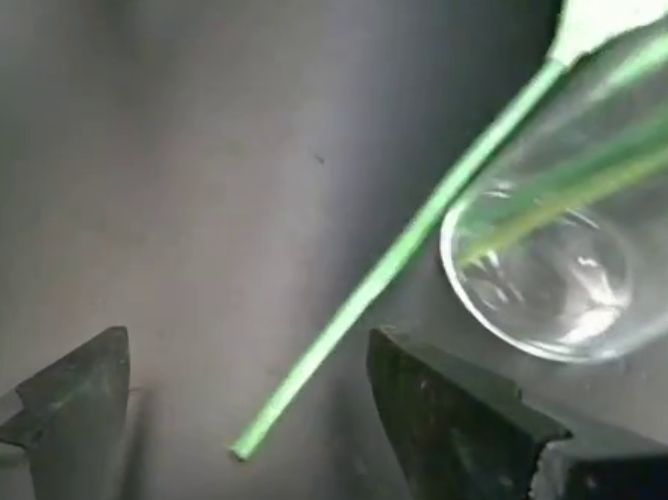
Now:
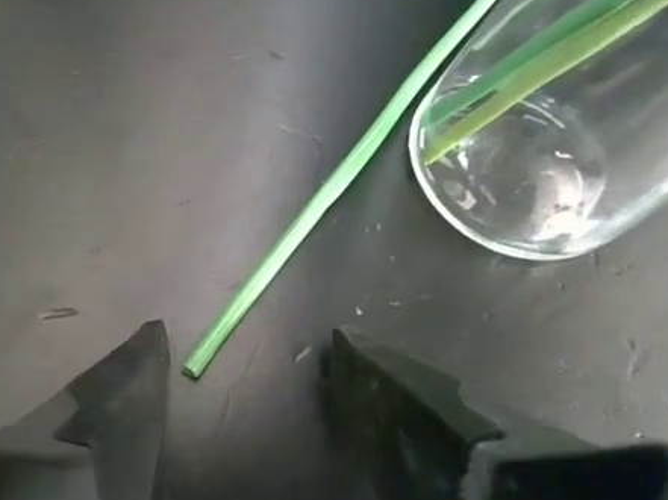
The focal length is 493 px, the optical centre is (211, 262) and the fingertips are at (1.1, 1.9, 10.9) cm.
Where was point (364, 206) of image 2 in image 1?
[399, 305]
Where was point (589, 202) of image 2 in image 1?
[619, 304]
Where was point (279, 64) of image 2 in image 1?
[321, 167]
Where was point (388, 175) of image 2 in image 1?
[421, 275]
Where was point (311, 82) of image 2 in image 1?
[352, 185]
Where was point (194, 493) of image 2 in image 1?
out of view
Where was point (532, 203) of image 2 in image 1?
[561, 305]
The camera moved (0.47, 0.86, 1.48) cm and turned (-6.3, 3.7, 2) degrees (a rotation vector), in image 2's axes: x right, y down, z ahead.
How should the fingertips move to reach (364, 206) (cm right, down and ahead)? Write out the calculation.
Same point in image 1: (399, 305)
Lens distortion: small
With the camera's turn undone = (399, 305) rotated by (6.3, -3.7, -2) degrees = (363, 244)
Disparity in y = 244 - 206 = 38 px
Pixels from centre = 244 - 262 = -18 px
Depth = (focal length · move down - pixels from centre · move ahead) / disparity = (493 · 0.86 - (-18) · 1.48) / 38 = (423.98 - (-26.64)) / 38 = 450.62 / 38 = 11.9 cm
Right of the camera = (x - centre x) · depth / focal length = (364 - 211) · 11.9 / 493 = 3.7 cm
Down from the camera = (y - centre y) · depth / focal length = (206 - 262) · 11.9 / 493 = -1.4 cm
Offset = (right, down, depth) - fingertips = (3.7, -1.4, 11.9) - (1.1, 1.9, 10.9) = (2.6, -3.3, 1.0) cm
Between the fingers? no
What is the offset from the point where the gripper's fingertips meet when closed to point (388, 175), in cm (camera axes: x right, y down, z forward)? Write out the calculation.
Same point in image 1: (421, 275)
Lens distortion: small
With the camera's turn undone = (421, 275) rotated by (6.3, -3.7, -2) degrees = (384, 214)
Disparity in y = 214 - 175 = 39 px
Pixels from centre = 214 - 262 = -48 px
Depth = (focal length · move down - pixels from centre · move ahead) / disparity = (493 · 0.86 - (-48) · 1.48) / 39 = (423.98 - (-71.04)) / 39 = 495.02 / 39 = 12.7 cm
Right of the camera = (x - centre x) · depth / focal length = (388 - 211) · 12.7 / 493 = 4.6 cm
Down from the camera = (y - centre y) · depth / focal length = (175 - 262) · 12.7 / 493 = -2.2 cm
Offset = (right, down, depth) - fingertips = (4.6, -2.2, 12.7) - (1.1, 1.9, 10.9) = (3.5, -4.1, 1.8) cm
Between the fingers? no
